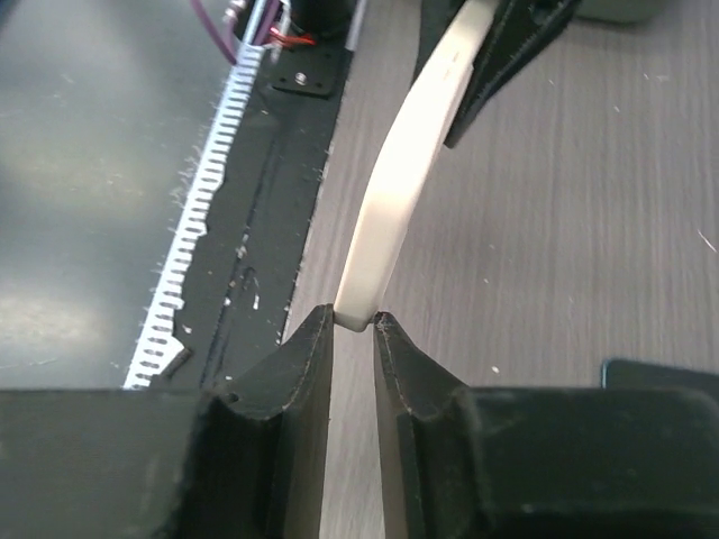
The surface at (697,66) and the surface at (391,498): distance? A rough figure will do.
23 in
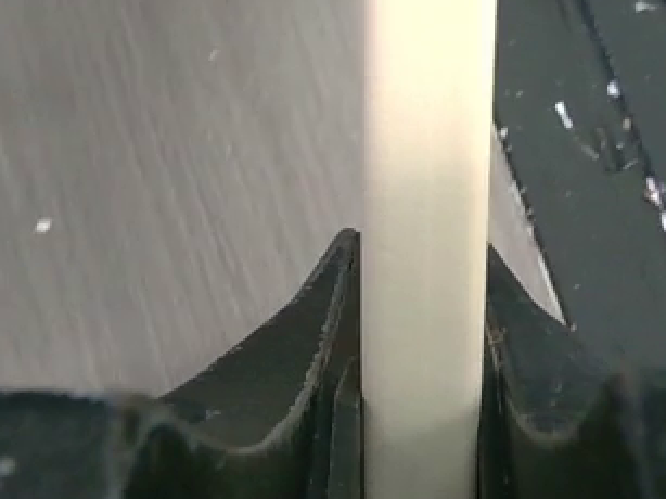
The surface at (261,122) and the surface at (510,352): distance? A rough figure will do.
11 in
